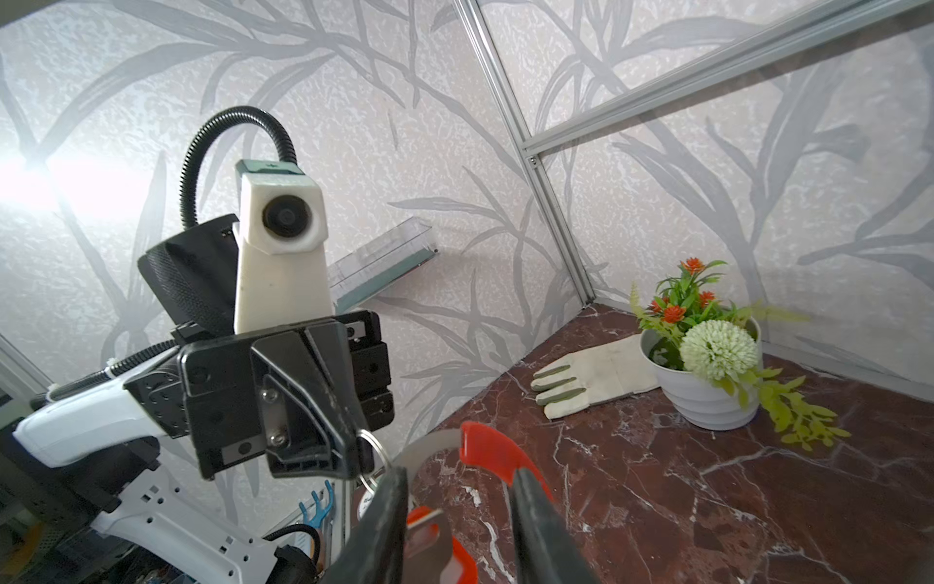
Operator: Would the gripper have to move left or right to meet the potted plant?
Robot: right
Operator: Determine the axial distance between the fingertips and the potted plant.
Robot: ~22.6 cm
